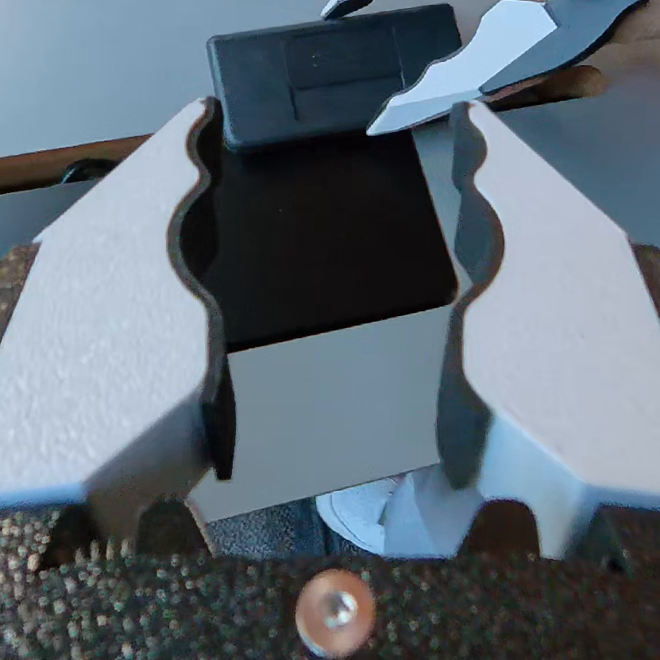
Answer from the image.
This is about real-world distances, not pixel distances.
From the spot at pixel <622, 171> to the spot at pixel <554, 440> it is 28.9 centimeters.
Measured from the camera, the spot at pixel <387, 337> is 29.1 centimeters away.
Comparing the spot at pixel <53, 418> with the spot at pixel <598, 77>, the nearer to the camera is the spot at pixel <53, 418>.
The camera is separated from the spot at pixel <480, 472> by 7.9 centimeters.
